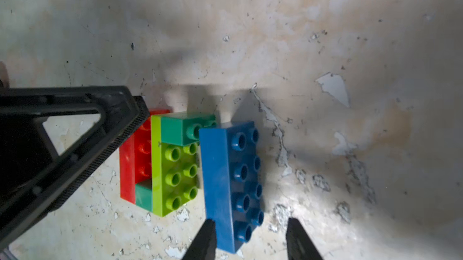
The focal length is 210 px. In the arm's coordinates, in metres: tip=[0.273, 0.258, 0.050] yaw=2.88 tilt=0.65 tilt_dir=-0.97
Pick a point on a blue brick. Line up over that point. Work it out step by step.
Blue brick: at (228, 181)
Where the gripper would land: (277, 196)
Gap right in the image ≈ -0.014 m
Gap up in the image ≈ 0.017 m
Image right, in the arm's axes = (cos(yaw), sin(yaw)) = (cos(2.88), sin(2.88)) = (-0.966, 0.259)
Image up, in the arm's axes = (-sin(yaw), cos(yaw)) = (-0.259, -0.966)
Move = gap right × image right + gap up × image up = -0.014 × (-0.966, 0.259) + 0.017 × (-0.259, -0.966) = (0.009, -0.020) m
Target = tip + move = (0.273, 0.258) + (0.009, -0.020) = (0.282, 0.238) m
Length of the move = √(0.009² + (-0.020)²) = 0.022 m
Lined up before the move (within 0.02 m)? 0.022 ≥ 0.02, so no
